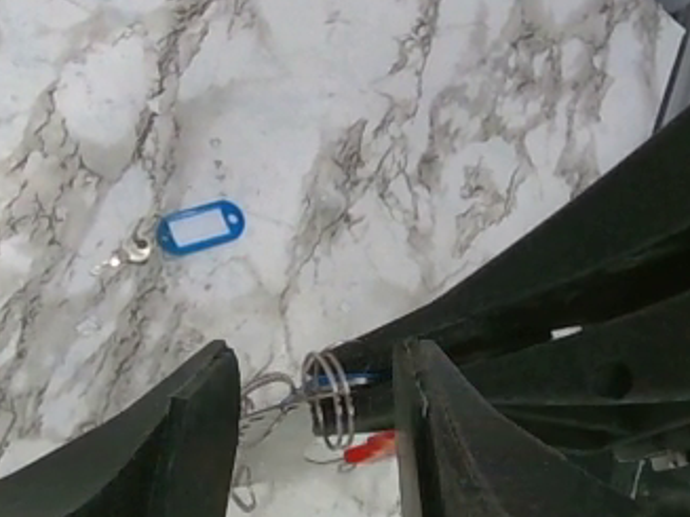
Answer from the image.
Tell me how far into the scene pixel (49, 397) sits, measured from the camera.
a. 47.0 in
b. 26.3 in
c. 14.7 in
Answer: c
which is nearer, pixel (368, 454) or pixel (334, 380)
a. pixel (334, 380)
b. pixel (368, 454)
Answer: a
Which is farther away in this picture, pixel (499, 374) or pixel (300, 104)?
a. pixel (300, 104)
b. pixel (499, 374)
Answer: a
